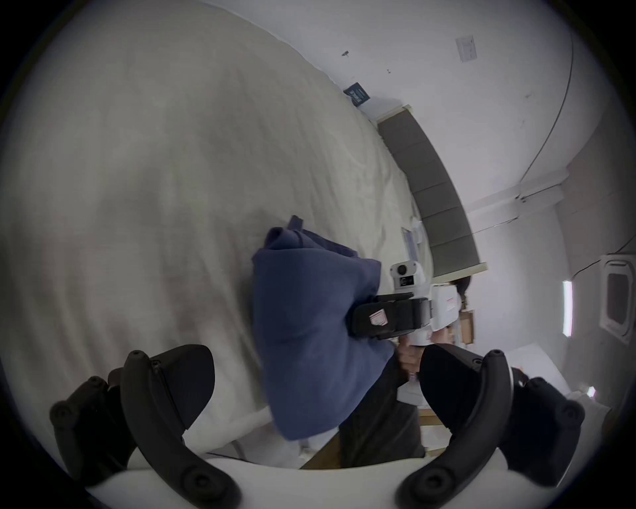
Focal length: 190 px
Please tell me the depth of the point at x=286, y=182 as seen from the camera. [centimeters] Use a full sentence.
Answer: The camera is separated from the point at x=286, y=182 by 17.5 centimeters.
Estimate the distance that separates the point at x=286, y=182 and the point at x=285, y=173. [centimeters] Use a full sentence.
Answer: The point at x=286, y=182 and the point at x=285, y=173 sit about 1.2 centimeters from each other.
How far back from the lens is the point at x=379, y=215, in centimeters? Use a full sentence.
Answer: The distance from the camera to the point at x=379, y=215 is 43.9 centimeters.
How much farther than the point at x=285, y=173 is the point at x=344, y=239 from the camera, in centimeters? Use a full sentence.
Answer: From the camera, the point at x=344, y=239 is more distant than the point at x=285, y=173 by 7.2 centimeters.
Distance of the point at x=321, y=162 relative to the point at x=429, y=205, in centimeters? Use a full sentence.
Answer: Measured in 3D, the distance from the point at x=429, y=205 to the point at x=321, y=162 is 91.0 centimeters.
